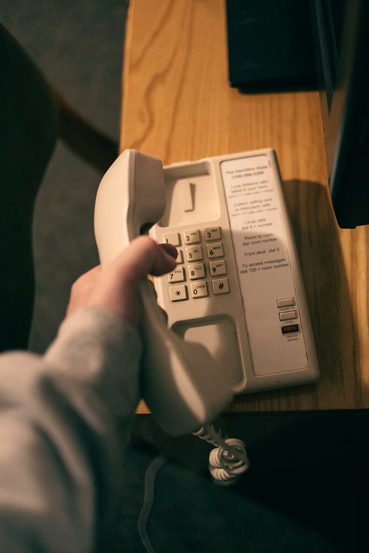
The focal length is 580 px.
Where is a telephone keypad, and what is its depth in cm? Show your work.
Location: (199, 266)
Edges: (193, 298), (207, 228)
Size in pixels = √((207 - 193)² + (298 - 228)²) = 71 px
Physical size ≈ 6.5 cm
Distance = focal length × physical size / size in pixels = 580 × 6.5 / 71 = 53.1 cm
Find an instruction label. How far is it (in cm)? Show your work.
Location: (262, 260)
Edges: (246, 157), (279, 371)
Size in pixels = √((279 - 246)² + (371 - 157)²) = 217 px
Physical size ≈ 19.5 cm
Distance = focal length × physical size / size in pixels = 580 × 19.5 / 217 = 52.1 cm
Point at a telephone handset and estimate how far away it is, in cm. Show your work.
Location: (165, 351)
Edges: (120, 154), (193, 429)
Size in pixels = √((193 - 120)² + (429 - 154)²) = 285 px
Physical size ≈ 21.9 cm
Distance = focal length × physical size / size in pixels = 580 × 21.9 / 285 = 44.6 cm
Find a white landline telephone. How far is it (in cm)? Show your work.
Location: (212, 280)
Edges: (185, 162), (236, 392)
Size in pixels = √((236 - 185)² + (392 - 162)²) = 236 px
Physical size ≈ 20.7 cm
Distance = focal length × physical size / size in pixels = 580 × 20.7 / 236 = 50.9 cm
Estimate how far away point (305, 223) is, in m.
0.558
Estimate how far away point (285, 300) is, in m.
0.503
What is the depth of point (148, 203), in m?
0.506
